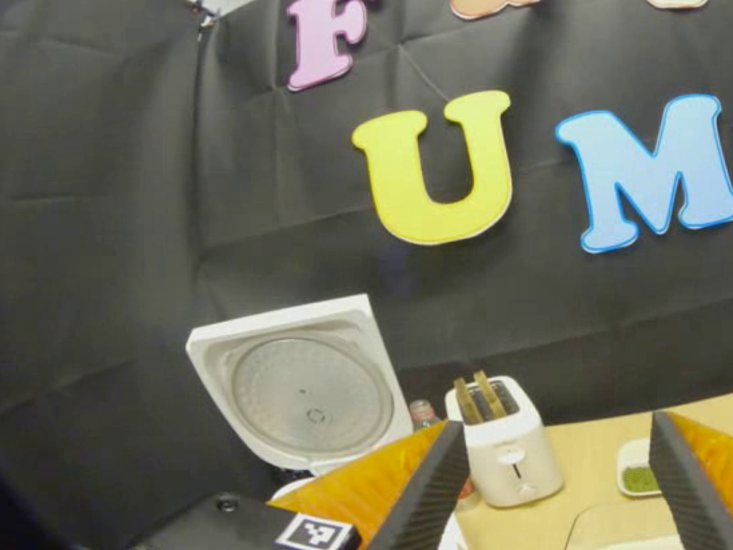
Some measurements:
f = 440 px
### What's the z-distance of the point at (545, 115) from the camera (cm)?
75.7 centimetres

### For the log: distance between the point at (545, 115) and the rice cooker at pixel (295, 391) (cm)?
73.8 centimetres

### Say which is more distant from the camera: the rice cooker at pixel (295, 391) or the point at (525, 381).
The point at (525, 381)

